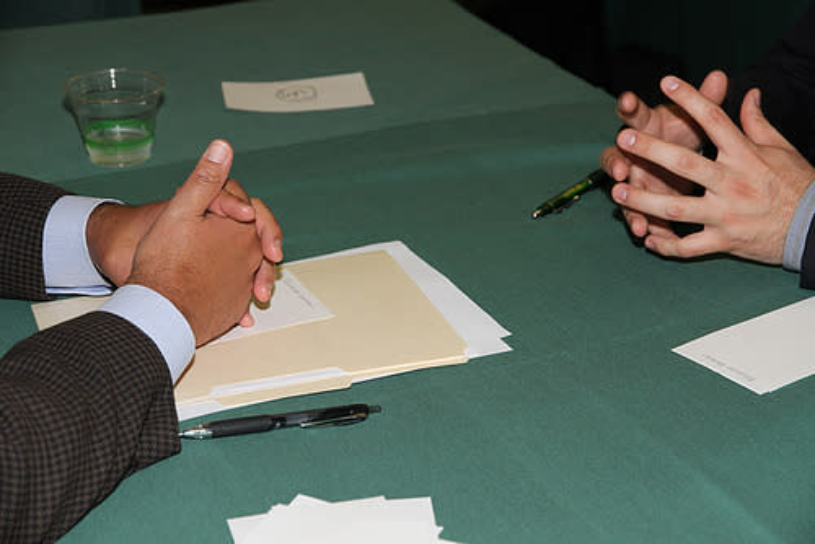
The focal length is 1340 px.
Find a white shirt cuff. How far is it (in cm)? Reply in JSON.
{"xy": [155, 323], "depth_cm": 87.0}
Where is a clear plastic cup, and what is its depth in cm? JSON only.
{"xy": [116, 113], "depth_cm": 119.8}
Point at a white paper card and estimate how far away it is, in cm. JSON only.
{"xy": [299, 93], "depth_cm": 134.9}
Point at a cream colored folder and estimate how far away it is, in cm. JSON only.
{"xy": [326, 346], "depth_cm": 92.6}
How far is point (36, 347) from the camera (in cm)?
84.1
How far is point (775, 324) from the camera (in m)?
0.957
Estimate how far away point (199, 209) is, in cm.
94.0
